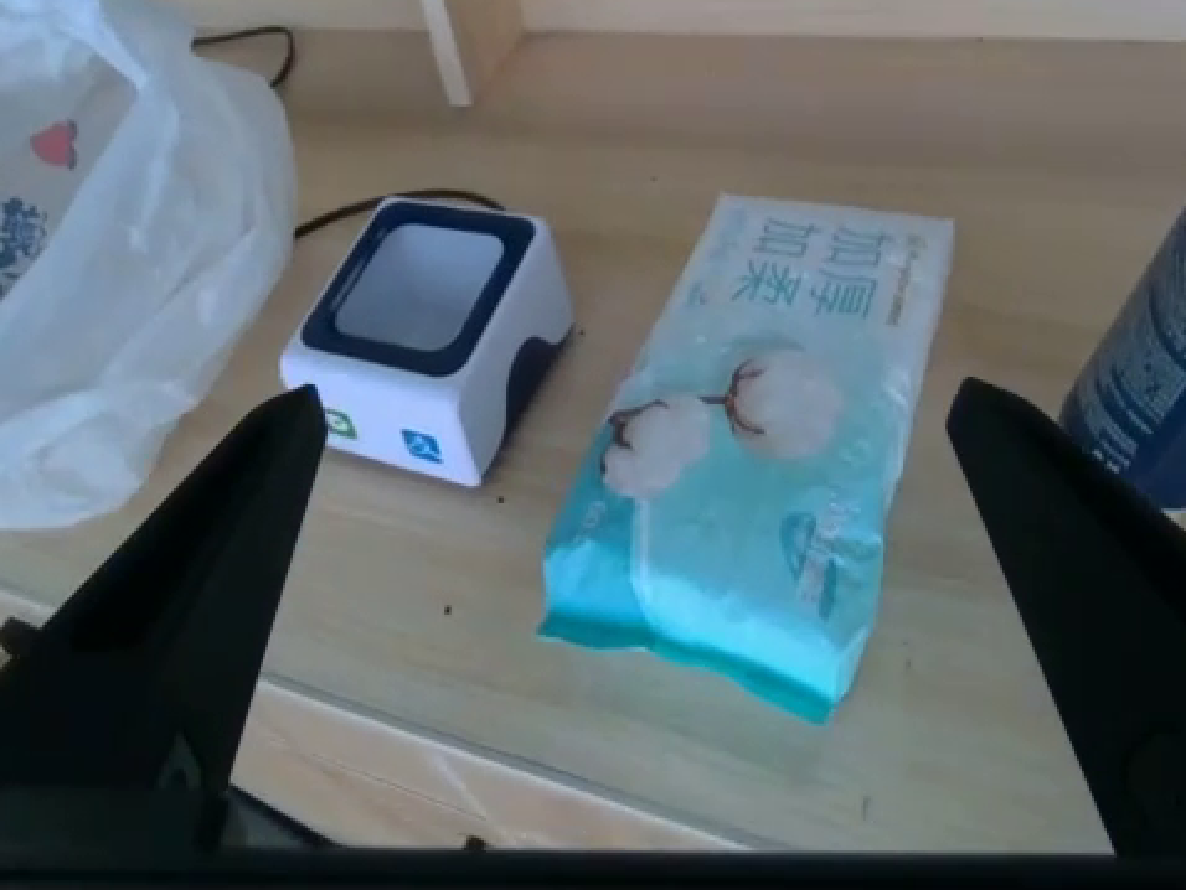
camera range to the bag at (48, 83) - 45cm
the bag at (48, 83) to the tissue pack at (715, 544) dist - 46cm
width (the tissue pack at (715, 544)) - 10cm
